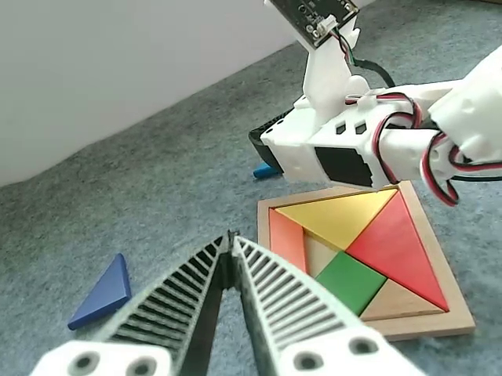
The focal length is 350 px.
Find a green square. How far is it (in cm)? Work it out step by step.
Position in the image: (351, 280)
Edges: (329, 261), (373, 297)
Span in the image = √((373 - 329)² + (297 - 261)²) = 57 px
Actual span ≈ 3.5 cm
Depth = focal length × actual span / span in the image = 350 × 3.5 / 57 = 21.5 cm
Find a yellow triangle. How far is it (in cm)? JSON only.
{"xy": [345, 219], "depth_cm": 26.1}
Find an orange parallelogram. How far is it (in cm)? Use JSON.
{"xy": [286, 239], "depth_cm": 26.3}
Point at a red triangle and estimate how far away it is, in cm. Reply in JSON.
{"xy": [401, 251], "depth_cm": 23.2}
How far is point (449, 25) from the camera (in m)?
0.439
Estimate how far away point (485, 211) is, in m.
0.247
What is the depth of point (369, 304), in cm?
21.5
